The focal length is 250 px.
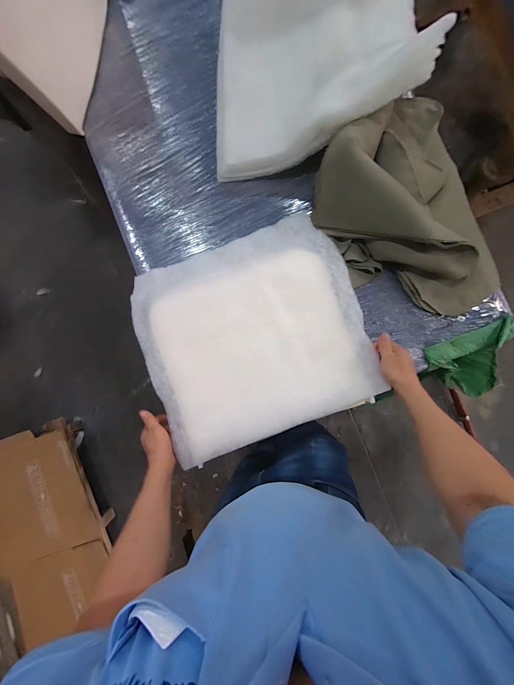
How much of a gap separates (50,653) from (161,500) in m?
0.21

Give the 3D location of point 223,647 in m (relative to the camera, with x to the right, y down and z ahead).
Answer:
(-0.025, 0.228, 0.184)

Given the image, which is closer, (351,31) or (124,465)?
(351,31)

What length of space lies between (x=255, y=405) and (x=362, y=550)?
372 millimetres

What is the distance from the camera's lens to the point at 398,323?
0.65 metres

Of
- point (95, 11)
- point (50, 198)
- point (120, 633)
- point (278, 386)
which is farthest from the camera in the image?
point (50, 198)

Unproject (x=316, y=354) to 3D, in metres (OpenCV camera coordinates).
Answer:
(0.145, 0.029, 0.600)

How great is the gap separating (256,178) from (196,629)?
0.84 meters

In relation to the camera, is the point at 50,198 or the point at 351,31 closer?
the point at 351,31

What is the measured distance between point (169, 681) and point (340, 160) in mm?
792

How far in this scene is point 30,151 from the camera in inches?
48.14

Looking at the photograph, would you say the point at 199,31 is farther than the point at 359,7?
Yes

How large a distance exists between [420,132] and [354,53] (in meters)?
0.25

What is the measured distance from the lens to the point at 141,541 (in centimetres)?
39.4

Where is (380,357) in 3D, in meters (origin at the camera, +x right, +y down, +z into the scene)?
(0.285, 0.034, 0.566)

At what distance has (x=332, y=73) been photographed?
609mm

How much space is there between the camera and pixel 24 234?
130.0 centimetres

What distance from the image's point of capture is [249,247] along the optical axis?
633mm

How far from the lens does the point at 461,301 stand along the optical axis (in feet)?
2.11

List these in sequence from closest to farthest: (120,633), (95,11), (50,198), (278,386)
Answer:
(120,633) < (278,386) < (95,11) < (50,198)

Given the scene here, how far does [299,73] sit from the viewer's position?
627 millimetres

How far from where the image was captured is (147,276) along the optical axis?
66.3 cm

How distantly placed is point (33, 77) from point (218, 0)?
0.54 meters
